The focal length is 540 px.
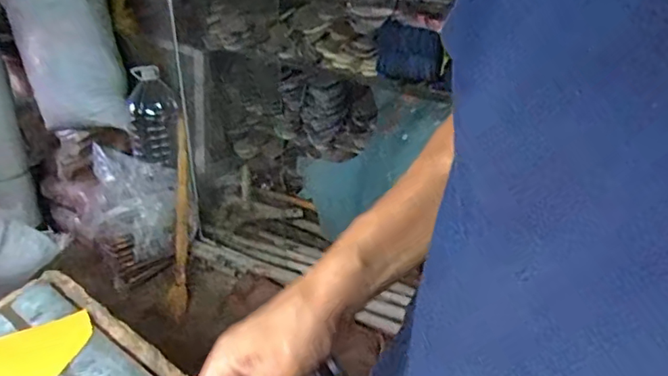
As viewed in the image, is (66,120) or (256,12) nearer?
(256,12)

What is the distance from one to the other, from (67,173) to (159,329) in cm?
69.3

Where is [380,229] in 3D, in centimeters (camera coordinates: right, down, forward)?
(3.4, 3.0, 39.4)

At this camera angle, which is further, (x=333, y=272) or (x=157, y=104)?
(x=157, y=104)

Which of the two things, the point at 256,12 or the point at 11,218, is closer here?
the point at 11,218

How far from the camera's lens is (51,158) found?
6.410ft

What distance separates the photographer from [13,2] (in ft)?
5.890

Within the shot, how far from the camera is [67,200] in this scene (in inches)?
77.98

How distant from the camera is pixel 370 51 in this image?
1.569 metres

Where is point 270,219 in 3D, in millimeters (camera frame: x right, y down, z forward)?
(-225, 111, 1917)

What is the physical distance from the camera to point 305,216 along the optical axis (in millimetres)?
1913

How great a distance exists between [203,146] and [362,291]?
5.219 ft

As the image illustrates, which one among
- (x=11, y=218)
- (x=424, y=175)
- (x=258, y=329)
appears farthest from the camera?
(x=11, y=218)

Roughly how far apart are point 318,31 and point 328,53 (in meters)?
0.070

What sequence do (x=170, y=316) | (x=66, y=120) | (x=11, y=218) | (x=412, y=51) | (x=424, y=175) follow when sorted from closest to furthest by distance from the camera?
(x=424, y=175)
(x=11, y=218)
(x=412, y=51)
(x=170, y=316)
(x=66, y=120)

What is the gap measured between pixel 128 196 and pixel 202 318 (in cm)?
46.4

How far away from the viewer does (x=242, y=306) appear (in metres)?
1.701

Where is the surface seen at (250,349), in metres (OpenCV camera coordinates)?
(-0.056, 0.107, 0.361)

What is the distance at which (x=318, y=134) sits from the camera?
177.9 centimetres

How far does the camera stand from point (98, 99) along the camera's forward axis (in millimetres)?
1863

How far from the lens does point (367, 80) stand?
160.0 centimetres

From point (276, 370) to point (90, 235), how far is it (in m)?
1.523

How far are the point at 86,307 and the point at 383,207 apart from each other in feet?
1.205
